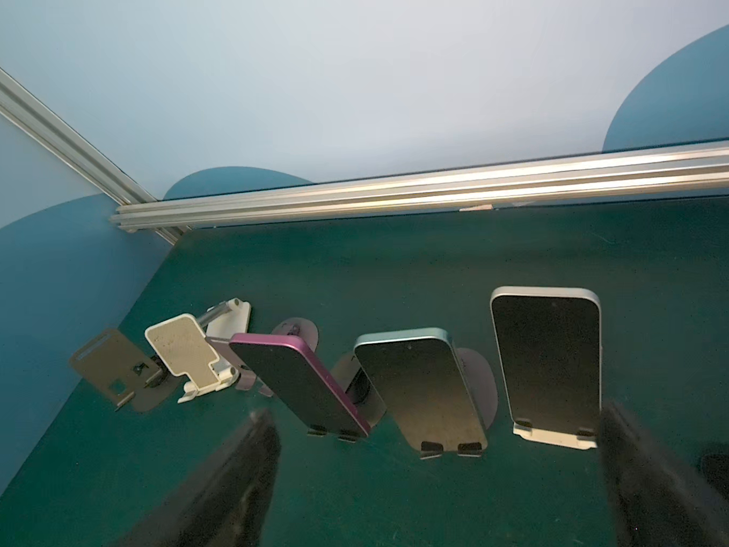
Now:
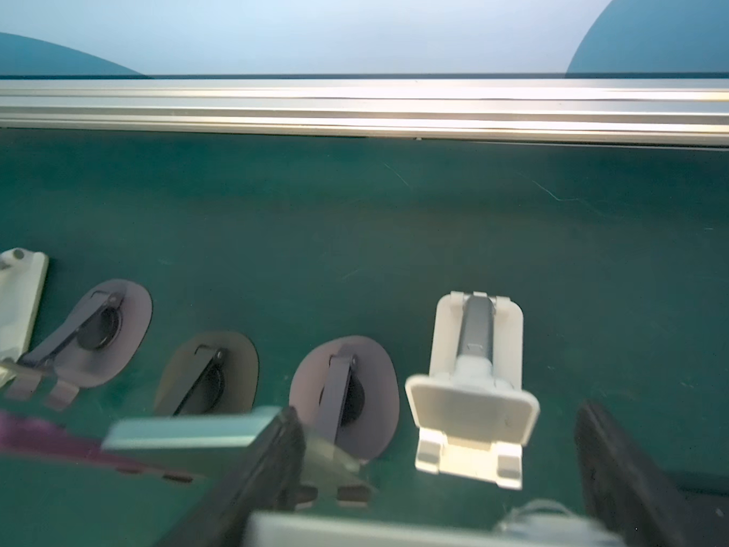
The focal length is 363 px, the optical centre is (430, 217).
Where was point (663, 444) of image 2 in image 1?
[717, 421]
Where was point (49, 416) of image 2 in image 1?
[257, 407]
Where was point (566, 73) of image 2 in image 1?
[602, 151]
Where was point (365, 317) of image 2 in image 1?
[467, 334]
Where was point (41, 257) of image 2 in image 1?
[247, 305]
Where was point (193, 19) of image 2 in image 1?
[353, 146]
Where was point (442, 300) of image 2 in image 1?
hidden
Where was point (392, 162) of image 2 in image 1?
[479, 226]
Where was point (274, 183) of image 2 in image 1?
[395, 247]
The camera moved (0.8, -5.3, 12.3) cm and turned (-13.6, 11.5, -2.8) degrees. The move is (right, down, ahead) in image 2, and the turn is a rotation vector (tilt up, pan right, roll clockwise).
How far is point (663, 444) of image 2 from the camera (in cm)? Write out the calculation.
Match in image 1: (717, 421)
Lens distortion: small, but non-square pixels can throw off triangulation
Estimated depth ≈ 23.5 cm
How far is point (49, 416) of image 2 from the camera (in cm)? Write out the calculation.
Match in image 1: (257, 407)
Lens distortion: small, but non-square pixels can throw off triangulation
Estimated depth ≈ 29.0 cm
